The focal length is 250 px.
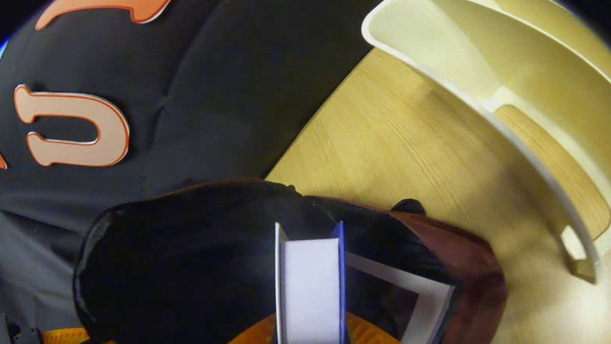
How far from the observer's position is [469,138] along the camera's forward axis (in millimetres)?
254

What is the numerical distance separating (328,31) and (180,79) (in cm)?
27.0

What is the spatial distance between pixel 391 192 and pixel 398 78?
229mm

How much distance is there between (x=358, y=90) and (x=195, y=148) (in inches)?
14.34

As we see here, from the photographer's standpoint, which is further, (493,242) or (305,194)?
(305,194)

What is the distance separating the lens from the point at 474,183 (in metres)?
0.236

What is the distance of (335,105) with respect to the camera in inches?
20.23

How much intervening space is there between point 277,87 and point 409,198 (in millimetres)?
328

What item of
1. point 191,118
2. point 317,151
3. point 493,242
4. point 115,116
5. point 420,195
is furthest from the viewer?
point 317,151

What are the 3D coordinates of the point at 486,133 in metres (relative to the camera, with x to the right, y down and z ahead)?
(0.214, -0.064, 0.234)

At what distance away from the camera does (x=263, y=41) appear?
1.179ft

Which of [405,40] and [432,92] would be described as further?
[432,92]

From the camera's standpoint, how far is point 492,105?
0.699 ft

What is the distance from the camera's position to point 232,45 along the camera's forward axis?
0.343 metres

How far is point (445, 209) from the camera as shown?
10.16 inches

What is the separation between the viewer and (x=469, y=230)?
22.4 centimetres

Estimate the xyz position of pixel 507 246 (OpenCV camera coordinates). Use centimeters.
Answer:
(21.1, 7.4, 18.0)
